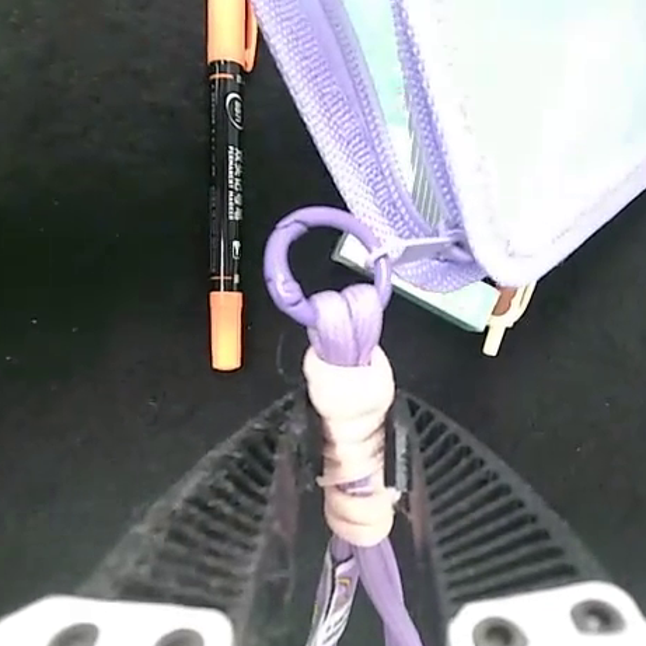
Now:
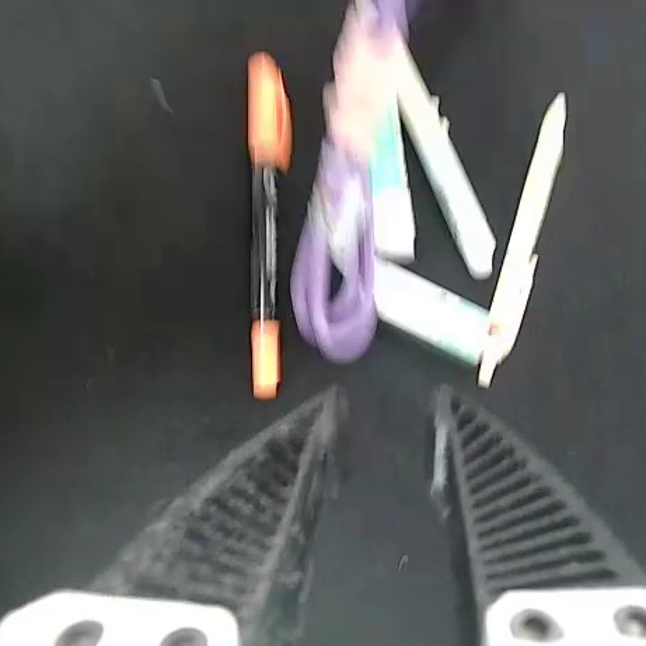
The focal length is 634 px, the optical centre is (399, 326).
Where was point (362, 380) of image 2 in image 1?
hidden
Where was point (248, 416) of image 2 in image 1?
[210, 401]
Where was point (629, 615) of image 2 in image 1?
on the gripper
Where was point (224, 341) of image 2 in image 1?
[182, 309]
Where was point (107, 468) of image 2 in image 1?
[38, 459]
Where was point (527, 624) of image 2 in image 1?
on the gripper
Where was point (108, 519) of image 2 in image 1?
[40, 518]
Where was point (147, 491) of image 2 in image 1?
[87, 486]
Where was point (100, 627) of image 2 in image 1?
on the gripper
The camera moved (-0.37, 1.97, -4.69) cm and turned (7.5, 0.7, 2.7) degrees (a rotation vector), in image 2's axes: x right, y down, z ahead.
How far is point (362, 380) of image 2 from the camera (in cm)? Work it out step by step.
In image 1: hidden, so can't triangulate
Depth ≈ 27.2 cm
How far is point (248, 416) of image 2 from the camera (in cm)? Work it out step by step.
In image 1: (210, 401)
Lens distortion: small
Without the rotation = (210, 401) rotated by (-7.5, -0.7, -2.7) degrees = (202, 497)
Shift in y = 497 - 416 = 81 px
Pixels from centre = 497 - 326 = 171 px
Depth = (focal length · move down - pixels from centre · move ahead) / shift = (634 · 1.97 - 171 · (-4.69)) / 81 = (1248.98 - (-801.99)) / 81 = 2050.97 / 81 = 25.3 cm
